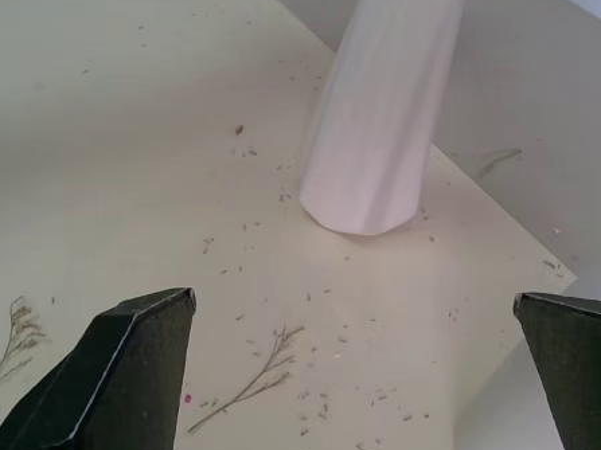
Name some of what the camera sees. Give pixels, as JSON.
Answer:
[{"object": "rounded white ceramic vase", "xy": [514, 449]}]

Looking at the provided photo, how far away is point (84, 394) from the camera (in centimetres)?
6.3

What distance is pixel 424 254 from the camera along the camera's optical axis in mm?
310

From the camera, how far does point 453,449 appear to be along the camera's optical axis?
229 mm

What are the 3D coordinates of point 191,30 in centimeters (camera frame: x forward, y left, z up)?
(45.2, 9.0, 16.1)

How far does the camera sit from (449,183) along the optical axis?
0.36 meters

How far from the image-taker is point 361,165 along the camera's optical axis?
277 mm

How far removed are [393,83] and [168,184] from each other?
0.14 m

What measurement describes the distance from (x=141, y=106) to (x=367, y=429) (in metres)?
0.26

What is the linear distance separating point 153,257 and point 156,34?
0.23 m

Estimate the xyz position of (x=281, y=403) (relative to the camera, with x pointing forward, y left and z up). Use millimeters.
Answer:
(232, 8, -79)

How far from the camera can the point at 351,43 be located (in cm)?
25.3

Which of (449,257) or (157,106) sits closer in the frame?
(449,257)

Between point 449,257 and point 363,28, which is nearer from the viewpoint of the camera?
point 363,28

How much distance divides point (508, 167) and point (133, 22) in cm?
31.8

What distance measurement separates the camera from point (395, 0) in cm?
23.1

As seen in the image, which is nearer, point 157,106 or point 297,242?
point 297,242

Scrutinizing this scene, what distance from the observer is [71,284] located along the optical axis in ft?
0.85
